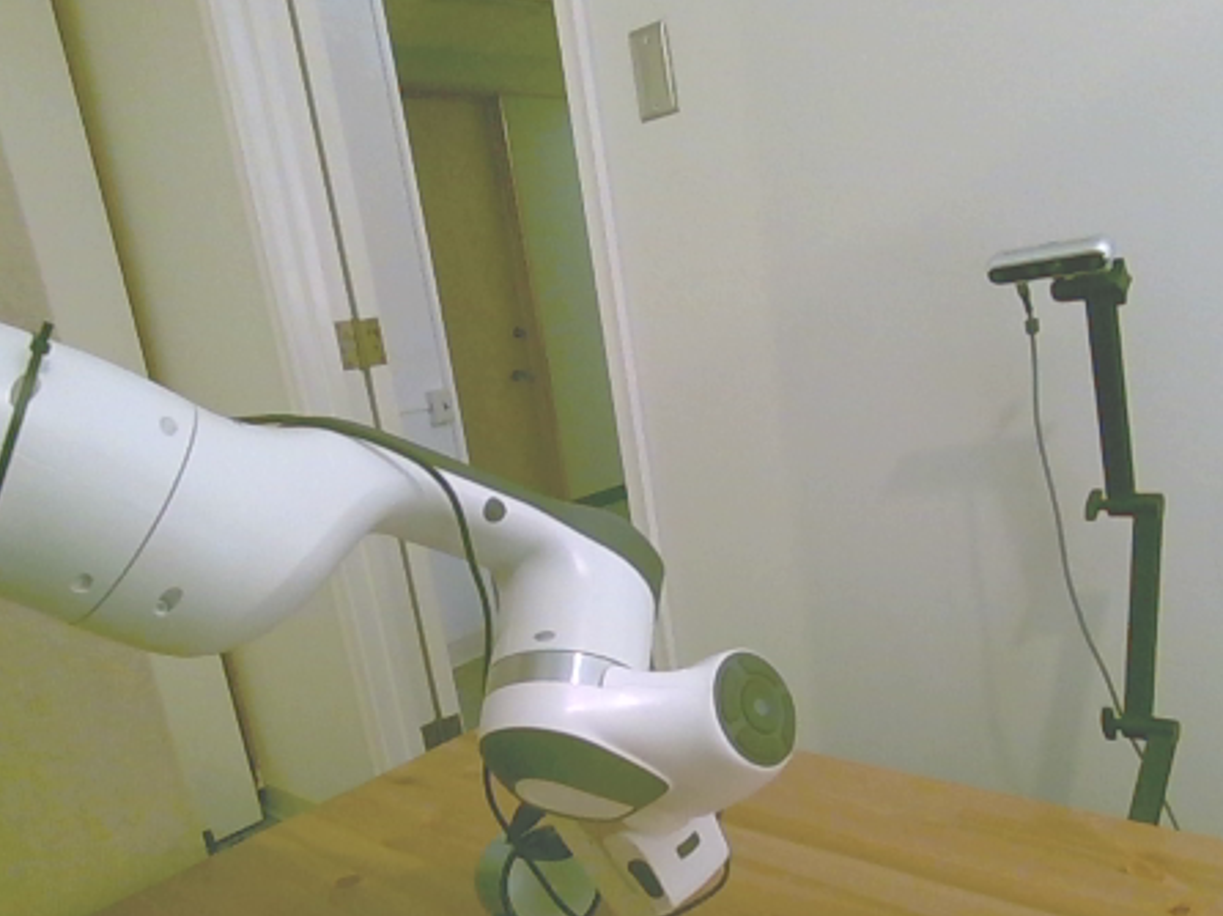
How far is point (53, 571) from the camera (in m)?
0.42
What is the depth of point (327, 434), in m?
0.53
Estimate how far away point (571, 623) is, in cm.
61.1
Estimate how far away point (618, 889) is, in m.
0.77
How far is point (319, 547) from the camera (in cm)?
48.5
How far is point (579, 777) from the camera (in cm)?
58.7
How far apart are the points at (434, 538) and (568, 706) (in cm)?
12.3
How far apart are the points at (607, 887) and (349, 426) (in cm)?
39.6
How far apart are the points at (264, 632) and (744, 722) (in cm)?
25.5
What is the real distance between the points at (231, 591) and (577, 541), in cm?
22.0
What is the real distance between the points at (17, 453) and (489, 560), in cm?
27.4
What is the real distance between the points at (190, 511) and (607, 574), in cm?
24.8
